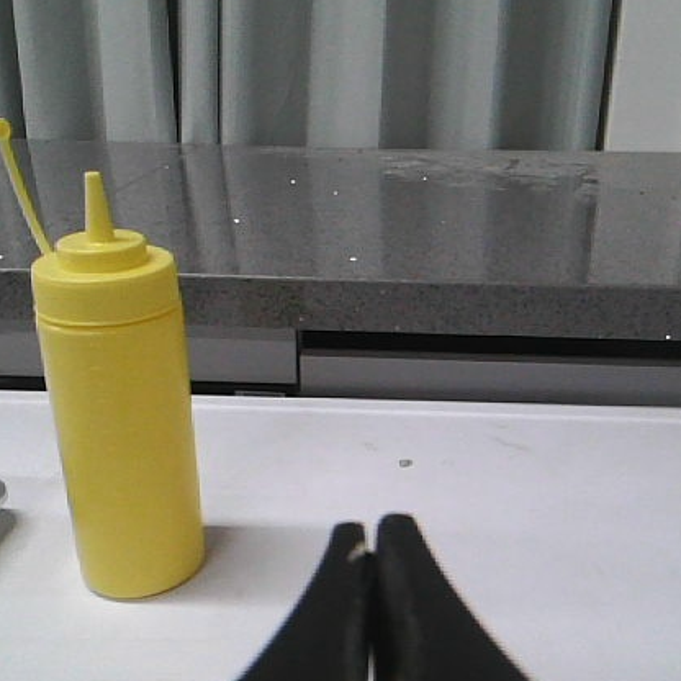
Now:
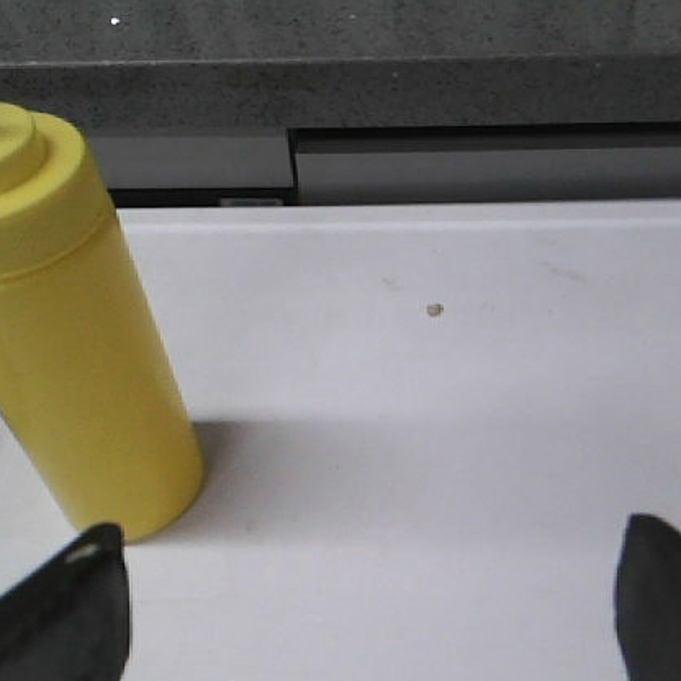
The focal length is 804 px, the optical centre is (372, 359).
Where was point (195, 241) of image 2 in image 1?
[213, 413]
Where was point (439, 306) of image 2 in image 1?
[409, 461]
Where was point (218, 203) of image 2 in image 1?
[232, 393]
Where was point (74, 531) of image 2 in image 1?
[90, 592]
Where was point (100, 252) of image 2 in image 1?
[170, 327]
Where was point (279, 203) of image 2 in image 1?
[282, 395]
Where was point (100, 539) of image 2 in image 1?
on the gripper
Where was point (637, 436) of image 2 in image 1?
[567, 549]
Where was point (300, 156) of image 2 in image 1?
[304, 357]
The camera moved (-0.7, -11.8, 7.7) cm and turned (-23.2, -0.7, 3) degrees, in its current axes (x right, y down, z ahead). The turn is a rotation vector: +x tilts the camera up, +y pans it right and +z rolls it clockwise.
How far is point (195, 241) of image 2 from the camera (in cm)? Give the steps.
Match in image 1: (213, 413)
Lens distortion: small
With the camera's turn undone = (213, 413) rotated by (23.2, 0.7, -3) degrees = (209, 86)
Parallax in y = 86 - 241 = -155 px
Pixels from centre = 86 - 359 = -273 px
Depth = (focal length * move down - pixels from centre * move ahead) / parallax = (804 * (-11.8) - (-273) * 7.7) / (-155) = (-9487.2 - (-2102.1)) / (-155) = -7385.1 / (-155) = 47.6 cm
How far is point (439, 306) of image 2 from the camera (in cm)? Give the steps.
Match in image 1: (409, 461)
Lens distortion: small
With the camera's turn undone = (409, 461) rotated by (23.2, 0.7, -3) degrees = (417, 127)
Parallax in y = 127 - 306 = -179 px
Pixels from centre = 127 - 359 = -232 px
Depth = (focal length * move down - pixels from centre * move ahead) / parallax = (804 * (-11.8) - (-232) * 7.7) / (-179) = (-9487.2 - (-1786.4)) / (-179) = -7700.8 / (-179) = 43.0 cm
